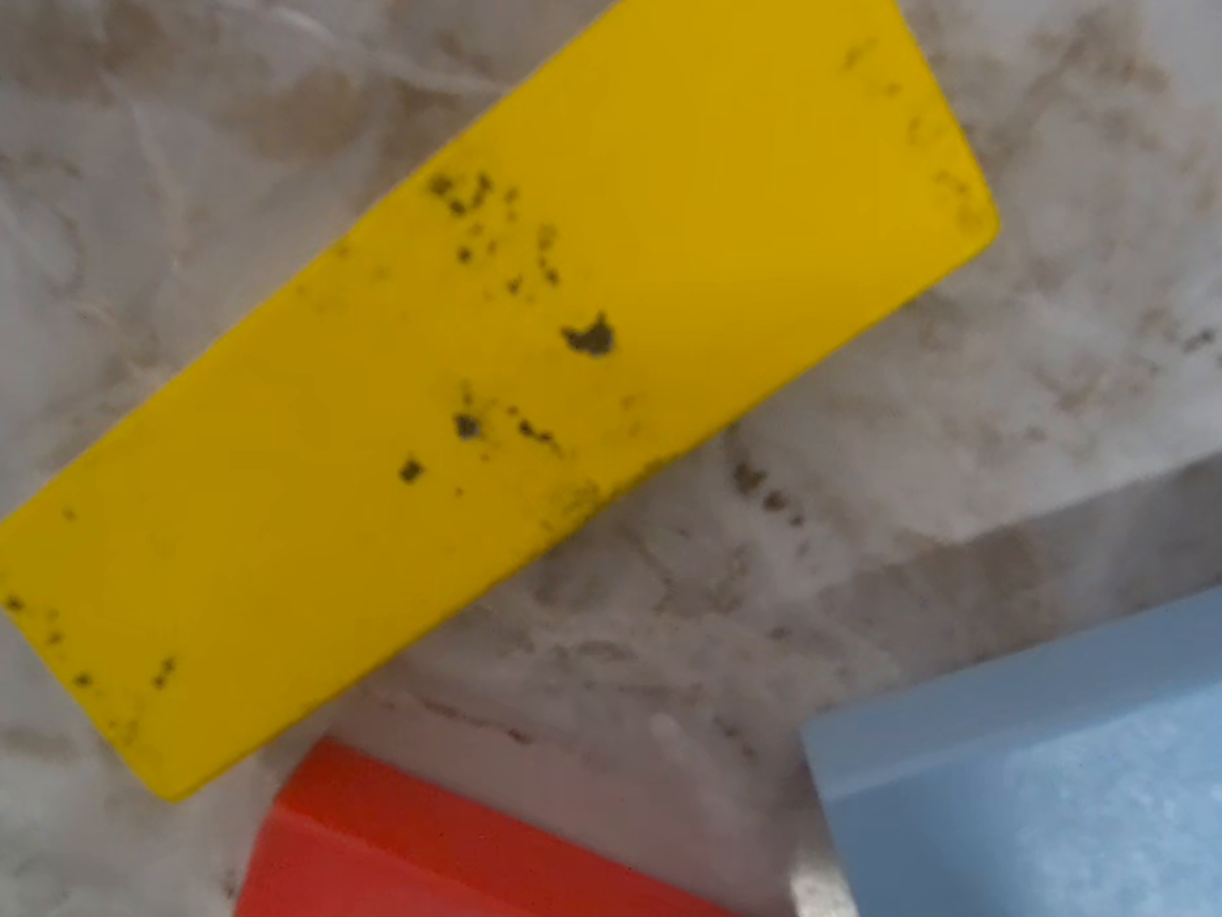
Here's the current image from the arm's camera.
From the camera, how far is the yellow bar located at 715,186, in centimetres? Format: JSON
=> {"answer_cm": 7.0}
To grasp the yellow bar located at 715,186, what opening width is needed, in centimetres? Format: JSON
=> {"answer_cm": 3.0}
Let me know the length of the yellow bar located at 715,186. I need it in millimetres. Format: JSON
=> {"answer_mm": 91}
